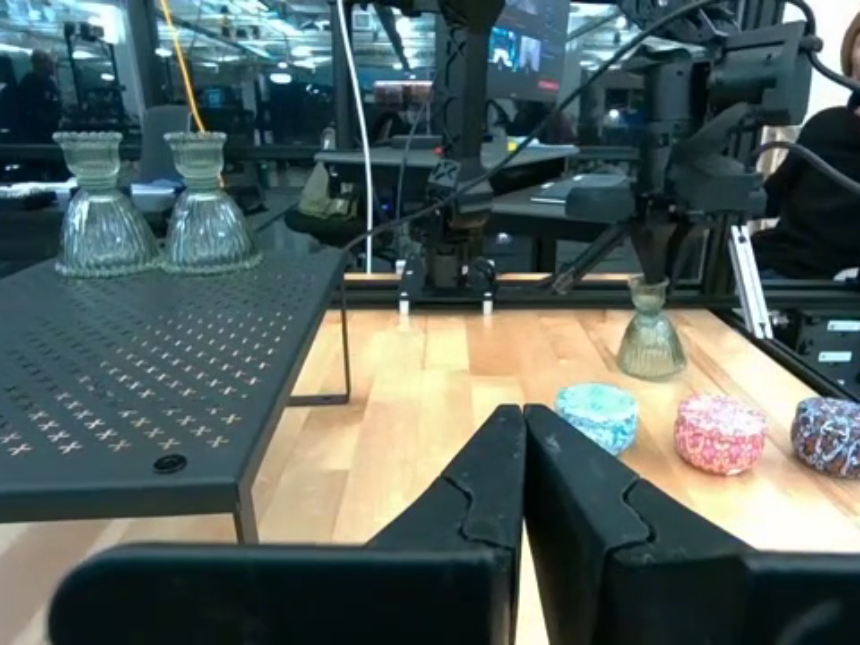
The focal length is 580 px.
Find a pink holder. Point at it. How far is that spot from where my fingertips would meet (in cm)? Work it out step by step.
Where the fingertips would meet: at (517, 430), depth ≈ 11.0 cm
Pink holder: at (719, 427), depth ≈ 41.3 cm
Forward = object depth - fingertip depth = 41.3 - 11.0 = 30.3 cm
Right of the fingertips ≈ 17.2 cm
Down from the fingertips ≈ 5.2 cm
Distance = √(forward² + right² + down²) = √(30.3² + 17.2² + 5.2²) = 35.2 cm
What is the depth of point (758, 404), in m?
0.525
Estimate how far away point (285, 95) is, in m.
3.229
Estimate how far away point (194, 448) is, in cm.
19.1
